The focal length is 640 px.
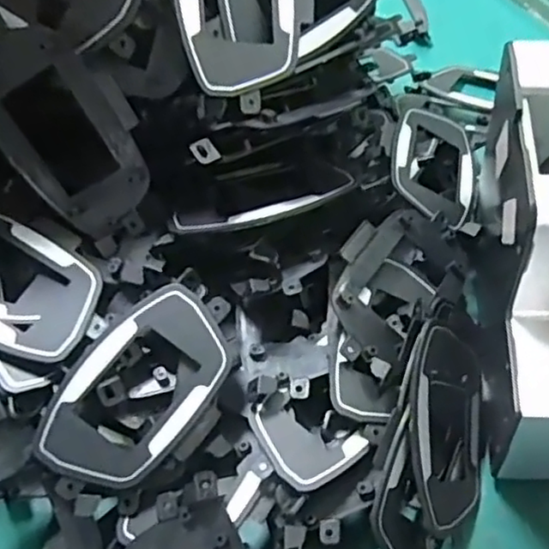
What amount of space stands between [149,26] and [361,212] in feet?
0.471

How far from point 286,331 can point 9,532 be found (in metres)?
0.177

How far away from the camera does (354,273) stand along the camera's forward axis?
0.335 m

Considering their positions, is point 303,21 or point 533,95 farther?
point 303,21

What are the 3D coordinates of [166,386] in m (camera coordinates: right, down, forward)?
(-0.054, 0.058, 0.332)

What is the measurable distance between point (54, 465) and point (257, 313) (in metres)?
0.124

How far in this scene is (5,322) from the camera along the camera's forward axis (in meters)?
0.337

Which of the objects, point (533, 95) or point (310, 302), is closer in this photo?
point (533, 95)

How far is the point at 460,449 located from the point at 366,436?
0.181 ft

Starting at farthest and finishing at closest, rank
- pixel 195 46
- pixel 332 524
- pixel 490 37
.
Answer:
1. pixel 490 37
2. pixel 195 46
3. pixel 332 524

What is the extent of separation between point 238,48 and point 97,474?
0.220 metres

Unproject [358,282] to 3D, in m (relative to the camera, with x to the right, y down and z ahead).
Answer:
(0.045, 0.005, 0.334)

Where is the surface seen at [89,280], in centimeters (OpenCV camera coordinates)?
(-9.3, 0.4, 34.5)

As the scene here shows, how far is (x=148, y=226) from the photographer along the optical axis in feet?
1.173

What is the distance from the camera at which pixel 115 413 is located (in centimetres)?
33.0

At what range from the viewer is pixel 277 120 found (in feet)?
1.101

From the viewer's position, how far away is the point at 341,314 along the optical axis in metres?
0.326

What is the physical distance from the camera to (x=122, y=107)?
334 millimetres

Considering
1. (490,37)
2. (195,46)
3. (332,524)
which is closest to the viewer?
(332,524)

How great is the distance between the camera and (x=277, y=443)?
30.7 centimetres

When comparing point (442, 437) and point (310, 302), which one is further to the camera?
point (310, 302)

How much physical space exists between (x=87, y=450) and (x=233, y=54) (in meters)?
0.207

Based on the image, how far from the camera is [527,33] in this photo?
22.76 inches
